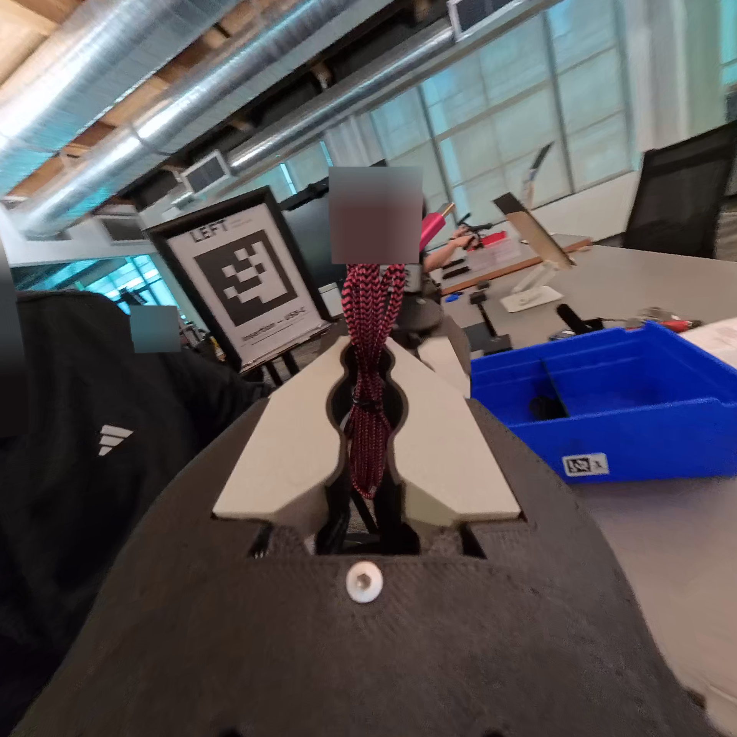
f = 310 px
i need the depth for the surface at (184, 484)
approximately 6.9 centimetres
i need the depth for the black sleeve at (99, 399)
approximately 29.5 centimetres
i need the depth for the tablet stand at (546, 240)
approximately 92.5 centimetres
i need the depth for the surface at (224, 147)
approximately 421.3 centimetres
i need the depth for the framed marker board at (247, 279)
approximately 64.2 centimetres
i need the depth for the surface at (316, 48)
approximately 264.5 centimetres
